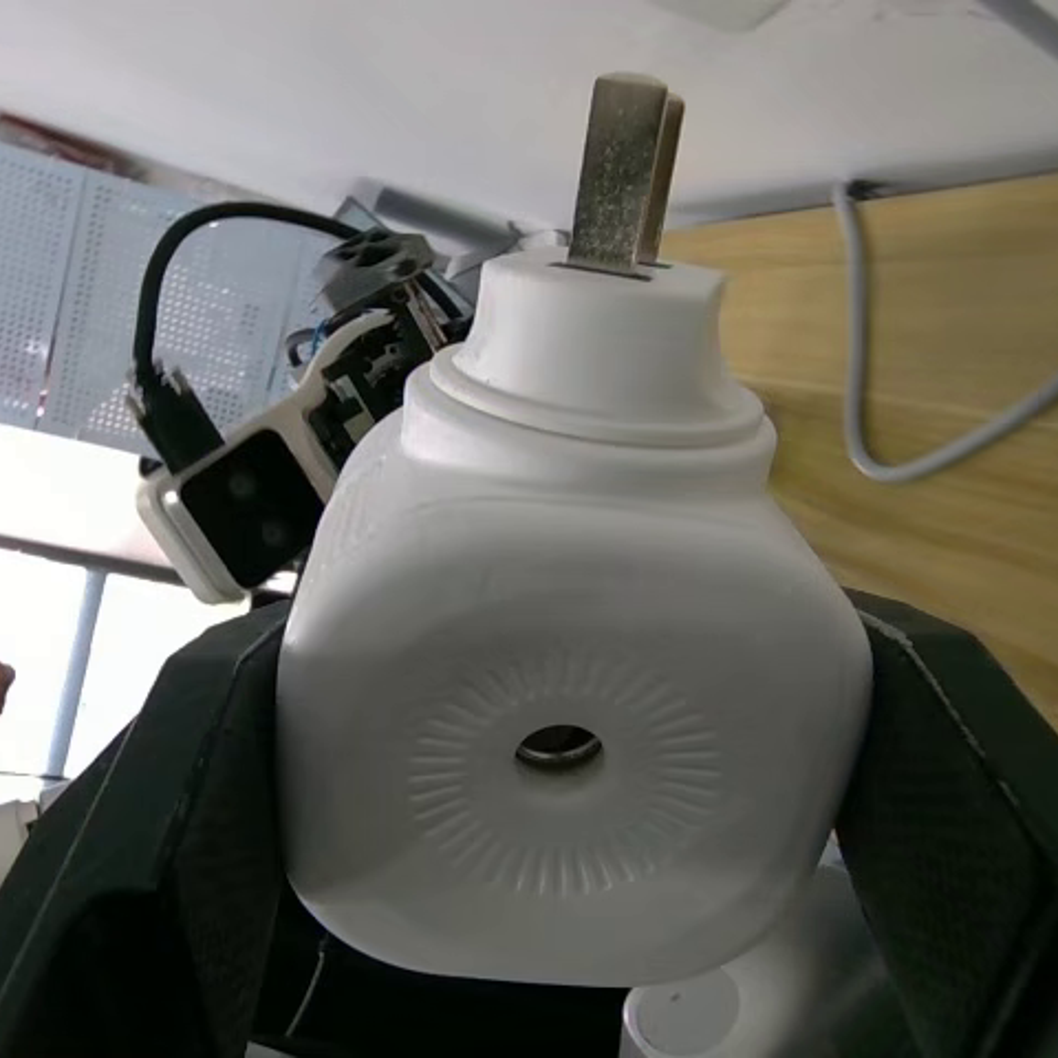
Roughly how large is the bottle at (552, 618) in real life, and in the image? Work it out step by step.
Physical size: about 5.2 cm
Opposite edges: (300, 587), (869, 658)
Size in pixels = sqrt((869 - 300)^2 + (658 - 587)^2) = 573 px
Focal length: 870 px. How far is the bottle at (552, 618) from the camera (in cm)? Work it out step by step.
Distance from the camera = focal length * physical size / size in pixels = 870 * 5.2 / 573 = 7.9 cm
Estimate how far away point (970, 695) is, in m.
0.071
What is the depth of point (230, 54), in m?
0.567
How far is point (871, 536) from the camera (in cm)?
39.0
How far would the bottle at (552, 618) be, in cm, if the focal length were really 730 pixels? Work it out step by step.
Distance from the camera = focal length * physical size / size in pixels = 730 * 5.2 / 573 = 6.6 cm
